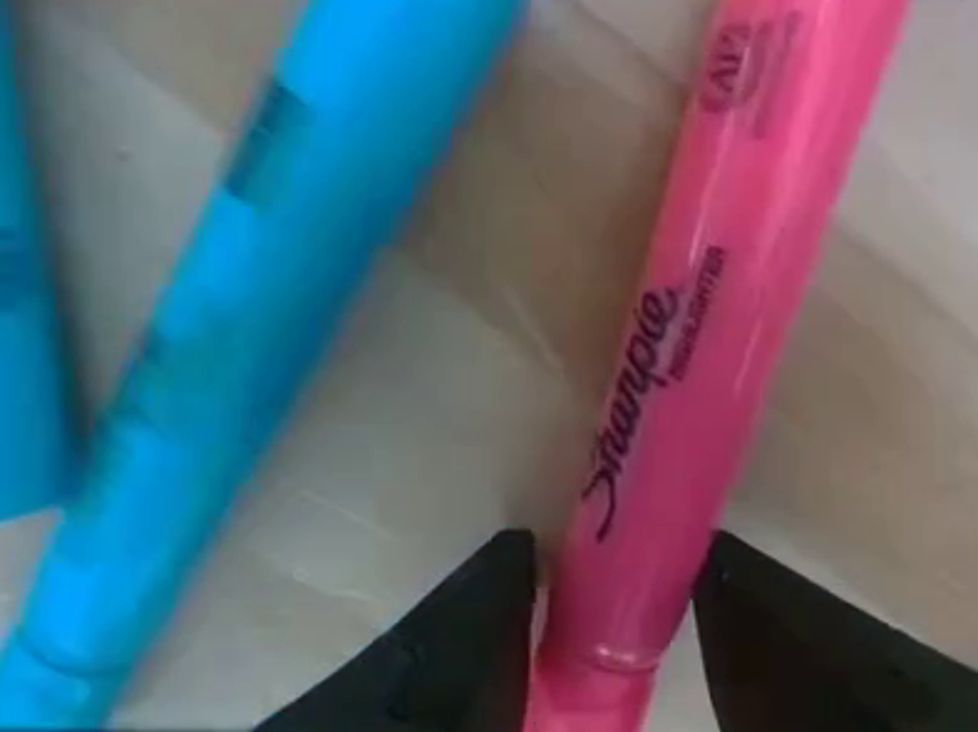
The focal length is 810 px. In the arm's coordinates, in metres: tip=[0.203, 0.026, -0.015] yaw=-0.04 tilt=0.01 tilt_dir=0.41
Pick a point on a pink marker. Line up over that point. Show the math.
Pink marker: pixel (693, 393)
Where the gripper would land: (613, 554)
Error right in the image ≈ 0.006 m
Error up in the image ≈ 0.028 m
Image right, in the arm's axes = (cos(yaw), sin(yaw)) = (cos(-0.04), sin(-0.04)) = (0.999, -0.040)
Image up, in the arm's axes = (-sin(yaw), cos(yaw)) = (0.040, 0.999)
Move = error right × image right + error up × image up = 0.006 × (0.999, -0.040) + 0.028 × (0.040, 0.999) = (0.007, 0.028) m
Target = tip + move = (0.203, 0.026) + (0.007, 0.028) = (0.210, 0.054) m
Length of the move = √(0.007² + 0.028²) = 0.029 m
Already lined up (within 0.02 m)? 0.029 ≥ 0.02, so no
